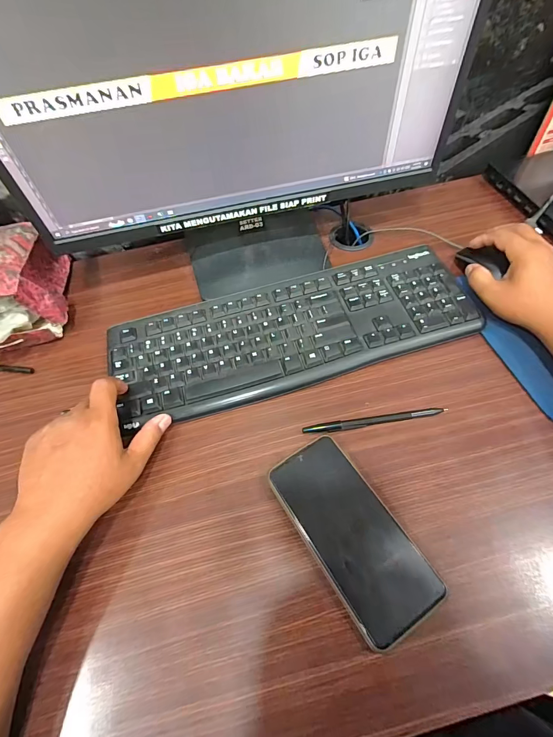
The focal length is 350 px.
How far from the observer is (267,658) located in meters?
0.28

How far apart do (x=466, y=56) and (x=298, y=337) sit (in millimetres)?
337

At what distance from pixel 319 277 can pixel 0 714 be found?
489 millimetres

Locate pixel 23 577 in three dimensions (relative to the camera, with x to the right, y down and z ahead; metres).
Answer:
(-0.182, 0.150, 0.250)

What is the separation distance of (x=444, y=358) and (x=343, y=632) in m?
0.29

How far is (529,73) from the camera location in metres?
0.50

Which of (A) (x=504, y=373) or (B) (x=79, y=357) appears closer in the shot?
(A) (x=504, y=373)

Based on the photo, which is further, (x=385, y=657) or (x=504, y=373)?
(x=504, y=373)

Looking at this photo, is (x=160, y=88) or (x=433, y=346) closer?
(x=160, y=88)

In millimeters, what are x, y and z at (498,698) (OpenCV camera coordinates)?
(162, 241, 253)

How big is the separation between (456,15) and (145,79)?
11.93 inches

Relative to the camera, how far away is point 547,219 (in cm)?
48.9

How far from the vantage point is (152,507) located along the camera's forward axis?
0.34m

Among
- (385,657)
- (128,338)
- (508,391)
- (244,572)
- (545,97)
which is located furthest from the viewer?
(545,97)

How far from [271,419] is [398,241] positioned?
0.33 m

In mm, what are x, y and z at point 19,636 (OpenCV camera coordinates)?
(-184, 193, 249)

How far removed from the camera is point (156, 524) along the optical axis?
333mm

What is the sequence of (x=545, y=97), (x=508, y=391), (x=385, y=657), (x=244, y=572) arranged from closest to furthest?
(x=385, y=657) → (x=244, y=572) → (x=508, y=391) → (x=545, y=97)

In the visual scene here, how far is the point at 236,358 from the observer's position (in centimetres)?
40.0

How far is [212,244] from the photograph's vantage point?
518 millimetres

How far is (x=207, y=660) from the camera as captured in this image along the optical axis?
0.910 feet

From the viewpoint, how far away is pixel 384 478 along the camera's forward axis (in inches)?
13.30

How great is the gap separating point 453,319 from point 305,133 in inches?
17.43
